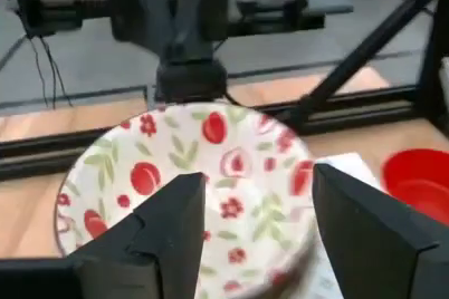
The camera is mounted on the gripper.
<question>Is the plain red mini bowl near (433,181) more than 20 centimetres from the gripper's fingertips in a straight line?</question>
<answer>Yes.</answer>
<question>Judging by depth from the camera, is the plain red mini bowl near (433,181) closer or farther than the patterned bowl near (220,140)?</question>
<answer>farther</answer>
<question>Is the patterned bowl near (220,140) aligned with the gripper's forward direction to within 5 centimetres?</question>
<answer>Yes.</answer>
